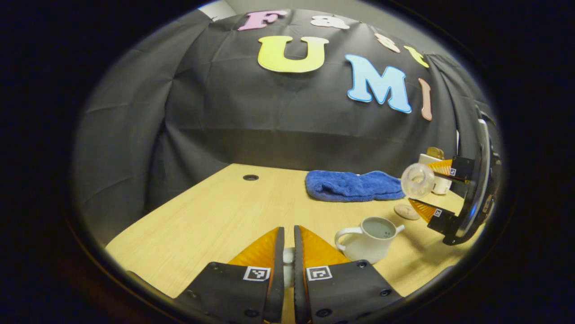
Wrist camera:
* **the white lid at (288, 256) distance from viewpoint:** 9cm
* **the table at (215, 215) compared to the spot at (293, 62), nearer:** The table at (215, 215)
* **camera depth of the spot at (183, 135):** 57cm
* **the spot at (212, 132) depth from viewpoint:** 59cm
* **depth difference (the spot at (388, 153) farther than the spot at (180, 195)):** 29cm
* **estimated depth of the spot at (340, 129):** 58cm
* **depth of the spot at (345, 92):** 54cm
